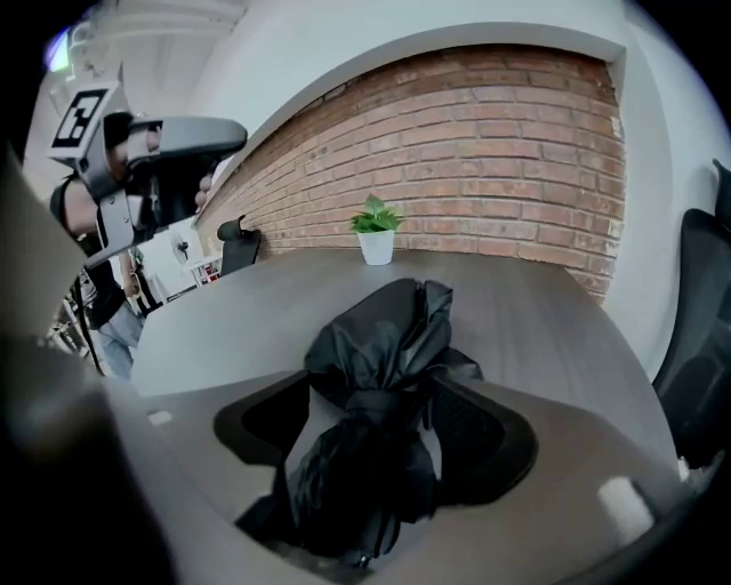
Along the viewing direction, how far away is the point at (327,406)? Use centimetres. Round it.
Its depth is about 14 cm.
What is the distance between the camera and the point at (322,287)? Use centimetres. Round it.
That's 39 cm.
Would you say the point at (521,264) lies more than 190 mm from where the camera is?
Yes
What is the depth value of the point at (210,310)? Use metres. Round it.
Depth: 0.35 m.
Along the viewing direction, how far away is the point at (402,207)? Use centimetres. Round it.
Around 55 cm.
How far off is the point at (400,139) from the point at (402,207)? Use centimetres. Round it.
Estimated: 23 cm.
